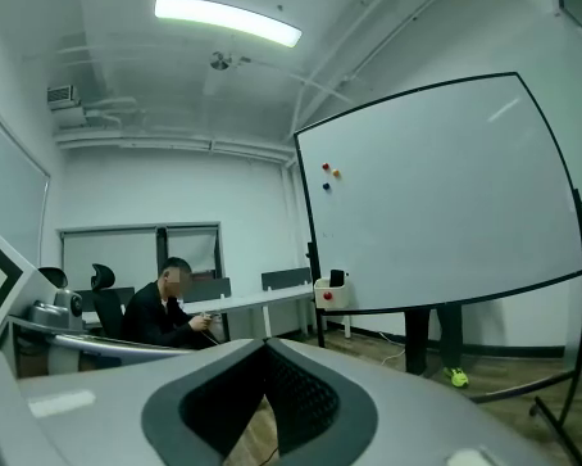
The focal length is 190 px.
Point column 300, row 193 — depth (metres)?
The depth is 3.20 meters.
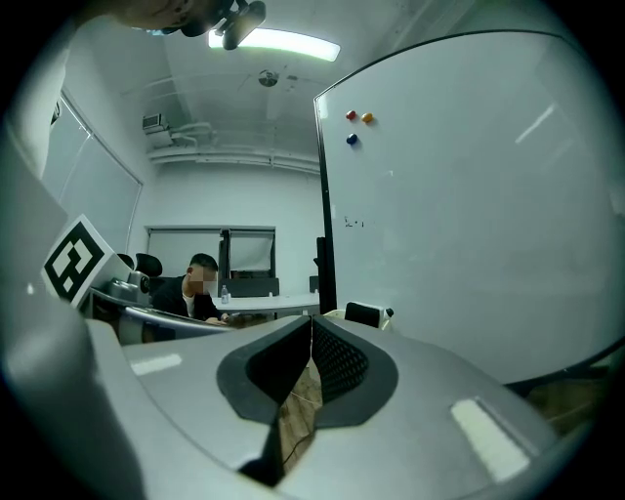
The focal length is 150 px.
Point column 201, row 175 — depth (metres)?
The depth is 1.92 meters.
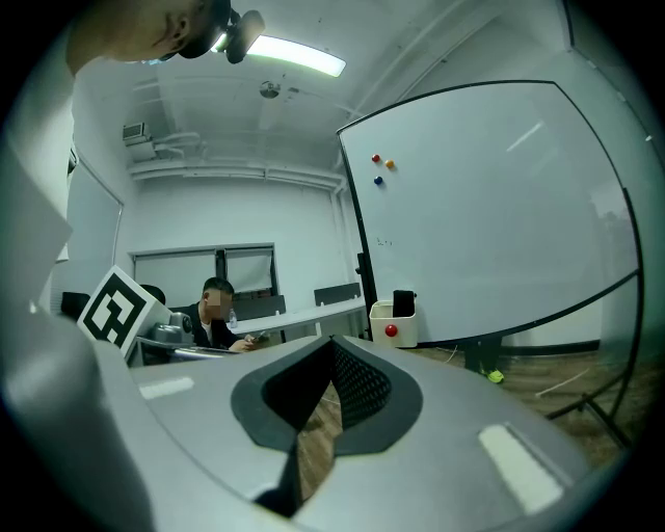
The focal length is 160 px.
Point column 216, row 134 — depth (metres)?
The depth is 1.52 meters.
